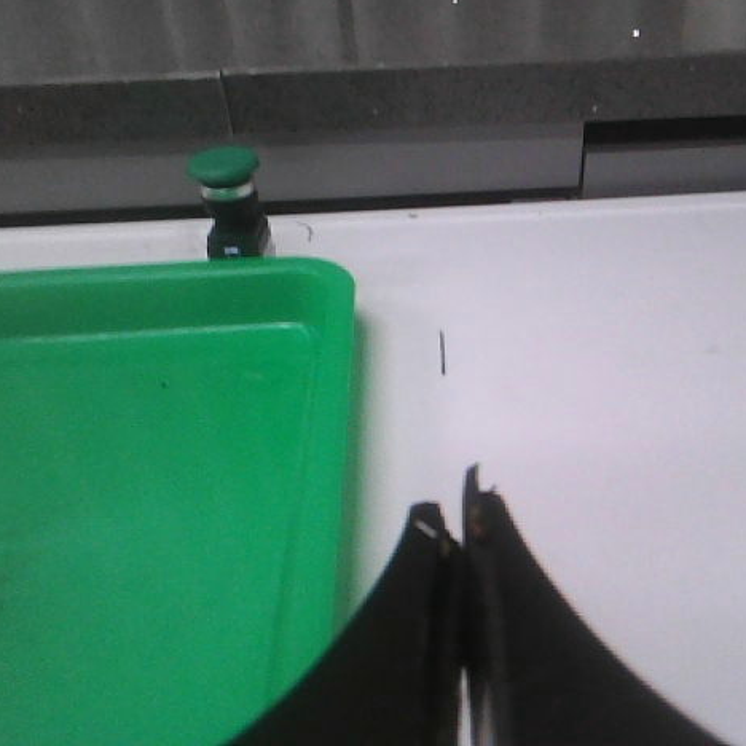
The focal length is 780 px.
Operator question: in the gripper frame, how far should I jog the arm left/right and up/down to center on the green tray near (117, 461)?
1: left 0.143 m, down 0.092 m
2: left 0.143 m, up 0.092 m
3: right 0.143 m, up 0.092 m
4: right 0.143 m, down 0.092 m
1
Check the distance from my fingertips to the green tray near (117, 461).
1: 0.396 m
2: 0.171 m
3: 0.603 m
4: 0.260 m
4
